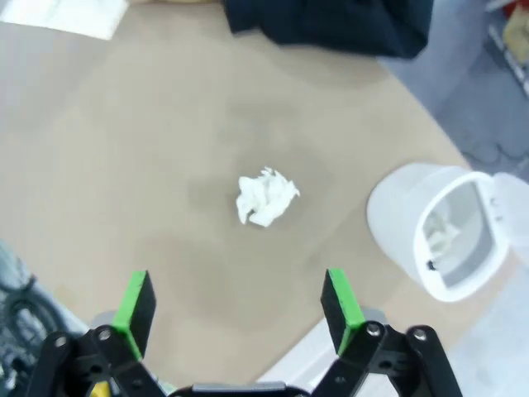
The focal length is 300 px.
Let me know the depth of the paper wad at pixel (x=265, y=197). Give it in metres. It's 0.366 m away.
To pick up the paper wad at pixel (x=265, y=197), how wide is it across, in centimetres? About 7.4 cm.
